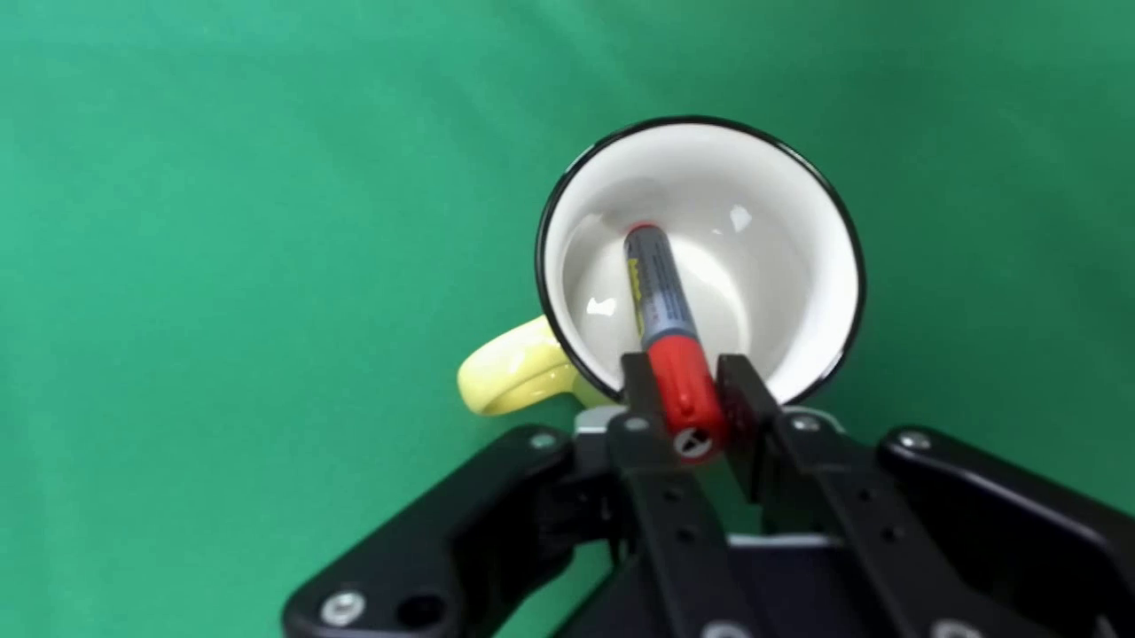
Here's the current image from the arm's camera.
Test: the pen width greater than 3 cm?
no
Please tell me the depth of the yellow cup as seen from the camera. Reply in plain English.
Roughly 18.8 cm from the viewpoint.
